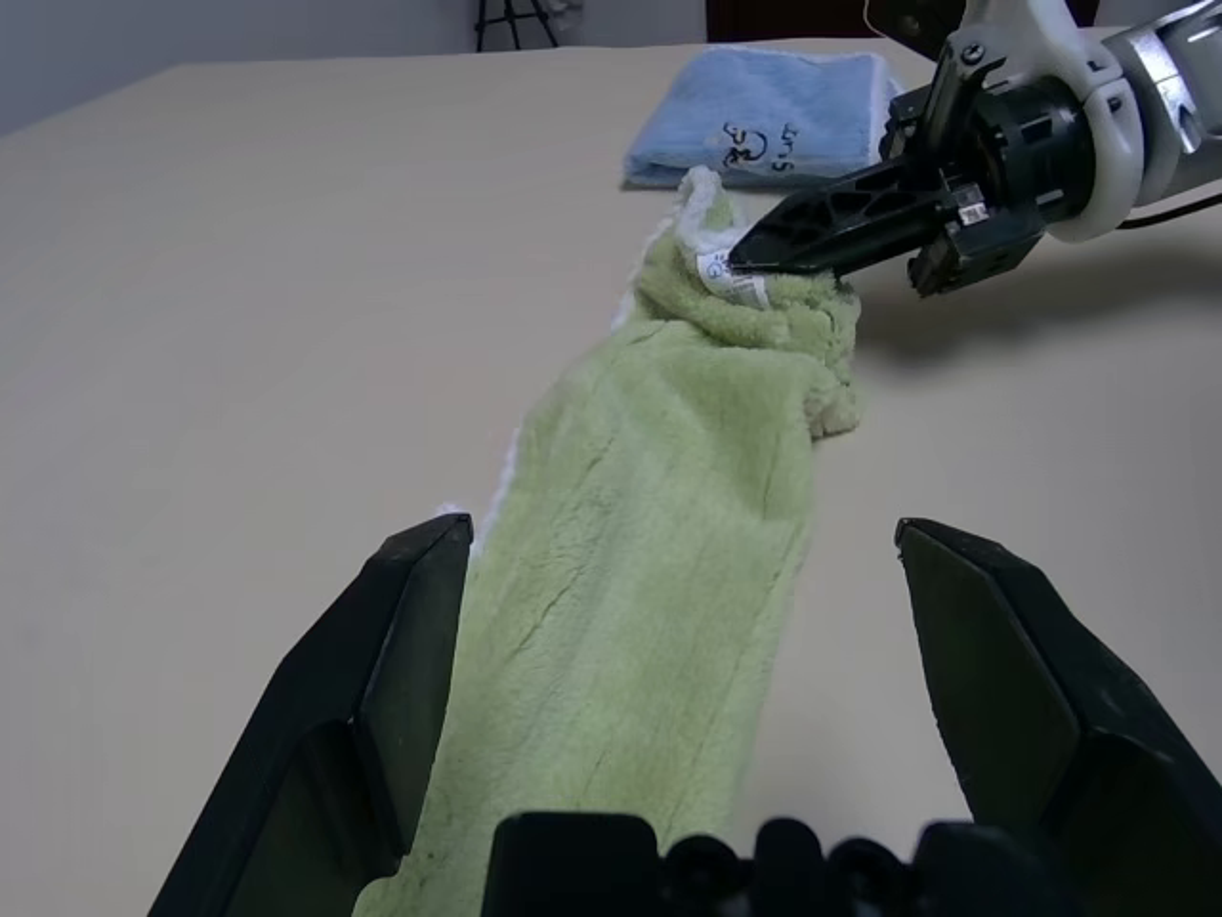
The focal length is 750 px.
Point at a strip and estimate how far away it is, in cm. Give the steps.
Pixel: (648, 554)
Edges: (484, 529), (781, 627)
Apparent size = sqrt((781 - 484)^2 + (627 - 529)^2) = 313 px
True size: about 10.9 cm
Distance from the camera = focal length * true size / apparent size = 750 * 10.9 / 313 = 26.1 cm
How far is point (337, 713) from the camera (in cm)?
7.3
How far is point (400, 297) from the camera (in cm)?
44.0
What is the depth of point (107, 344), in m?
0.464
